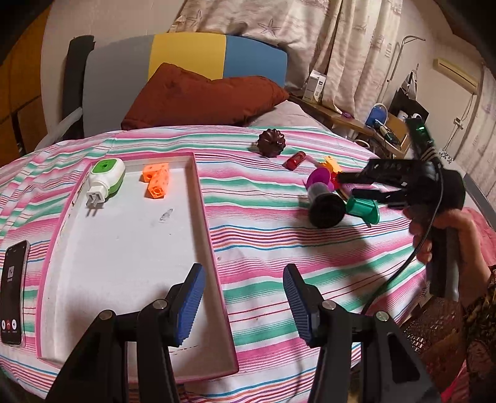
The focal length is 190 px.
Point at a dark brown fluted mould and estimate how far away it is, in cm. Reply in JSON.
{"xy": [271, 143], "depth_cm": 37.7}
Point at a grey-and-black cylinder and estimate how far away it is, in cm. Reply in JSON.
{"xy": [325, 206], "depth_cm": 25.5}
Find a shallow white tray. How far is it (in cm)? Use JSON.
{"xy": [130, 248], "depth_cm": 18.4}
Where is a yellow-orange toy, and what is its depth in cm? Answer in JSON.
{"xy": [331, 162], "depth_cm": 39.9}
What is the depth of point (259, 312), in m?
0.17
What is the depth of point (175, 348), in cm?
12.7
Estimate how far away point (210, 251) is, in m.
0.17
